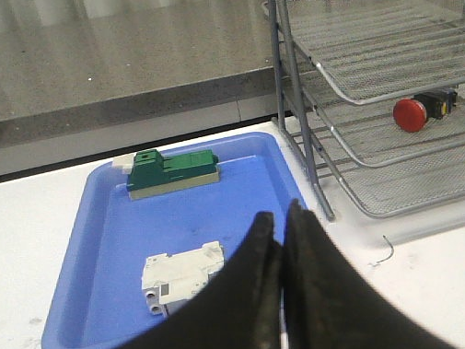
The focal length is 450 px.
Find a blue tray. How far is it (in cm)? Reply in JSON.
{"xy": [98, 310], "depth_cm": 43.9}
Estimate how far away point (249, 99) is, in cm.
73.6
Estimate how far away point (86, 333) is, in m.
0.416
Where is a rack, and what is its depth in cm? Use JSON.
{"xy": [356, 50], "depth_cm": 55.8}
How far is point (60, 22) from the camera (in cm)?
116.4
